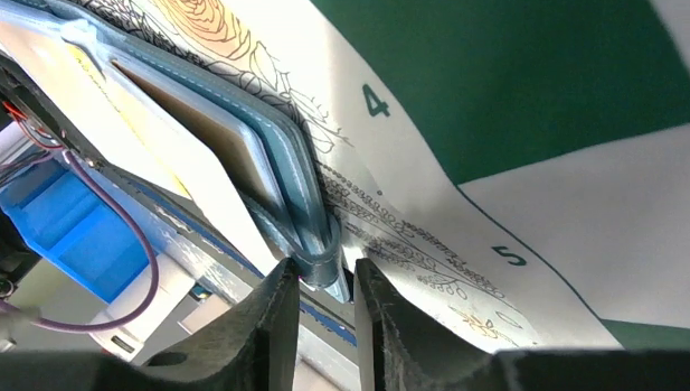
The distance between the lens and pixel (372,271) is 13 centimeters.
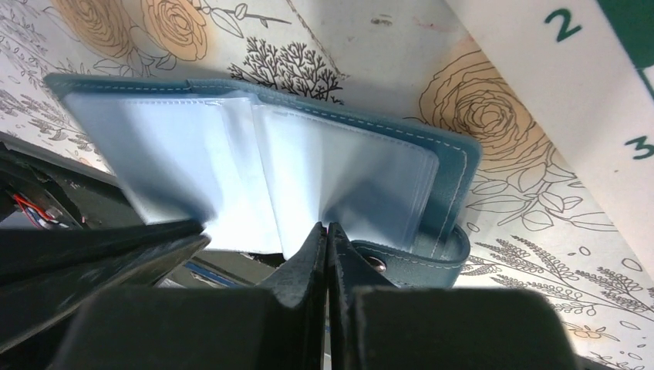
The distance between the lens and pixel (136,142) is 13 centimeters.
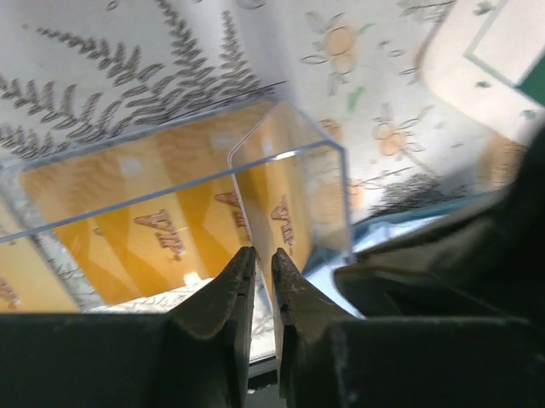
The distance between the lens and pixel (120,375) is 3 centimeters.
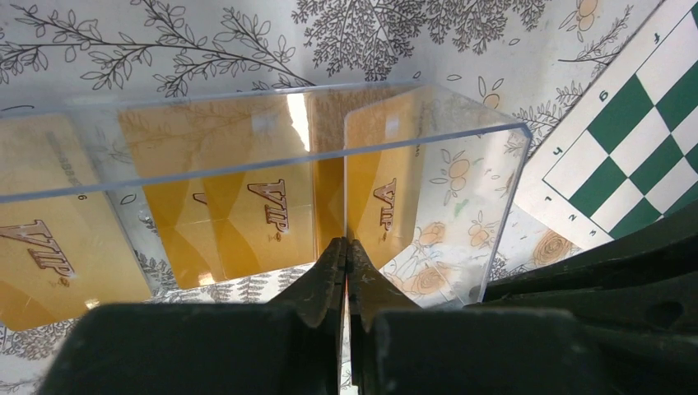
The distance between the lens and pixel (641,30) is 18 centimeters.
